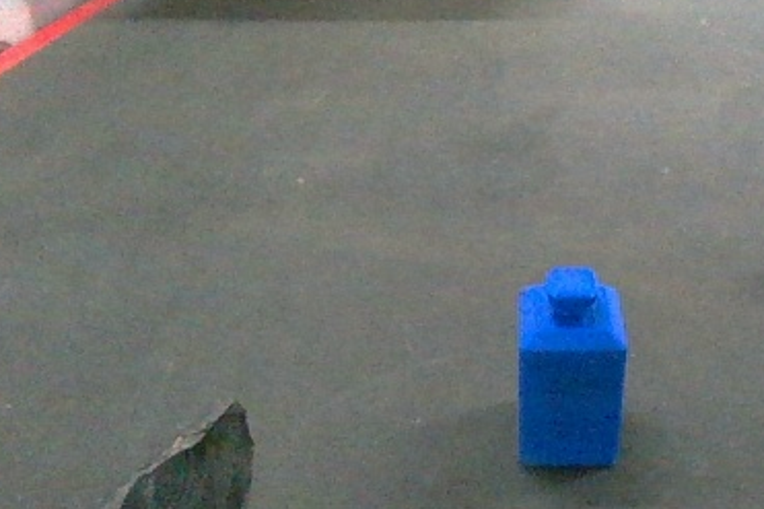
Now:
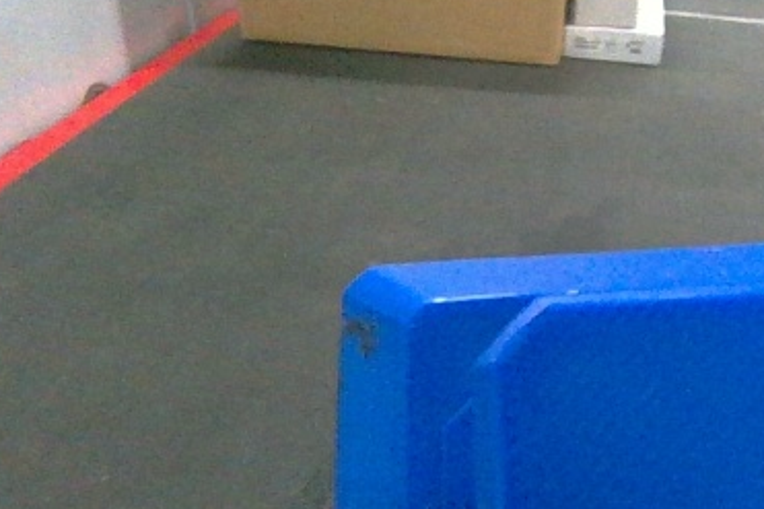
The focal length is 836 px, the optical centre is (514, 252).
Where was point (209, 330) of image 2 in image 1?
[122, 255]
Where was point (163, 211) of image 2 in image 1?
[72, 151]
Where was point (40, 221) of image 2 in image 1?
out of view
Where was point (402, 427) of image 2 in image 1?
moved
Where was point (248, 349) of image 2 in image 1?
[166, 269]
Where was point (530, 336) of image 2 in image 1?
moved
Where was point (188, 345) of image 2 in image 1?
[100, 270]
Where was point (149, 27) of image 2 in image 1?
out of view
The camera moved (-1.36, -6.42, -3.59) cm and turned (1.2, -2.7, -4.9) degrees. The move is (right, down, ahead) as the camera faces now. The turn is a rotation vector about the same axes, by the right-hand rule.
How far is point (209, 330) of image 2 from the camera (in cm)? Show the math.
Match in image 1: (122, 255)
Lens distortion: small
With the camera's turn undone = (122, 255) rotated by (-1.2, 2.7, 4.9) degrees = (169, 241)
Shift in y = 241 − 330 = -89 px
Pixels from centre = 241 − 252 = -11 px
Depth = (focal length × move down − pixels from centre × move ahead) ÷ shift = (836 × (-6.42) − (-11) × (-3.59)) ÷ (-89) = (-5367.12 − 39.49) ÷ (-89) = -5406.61 ÷ (-89) = 60.7 cm
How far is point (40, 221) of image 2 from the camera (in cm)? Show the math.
Match in image 1: out of view, so can't triangulate
Estimated depth ≈ 73.1 cm
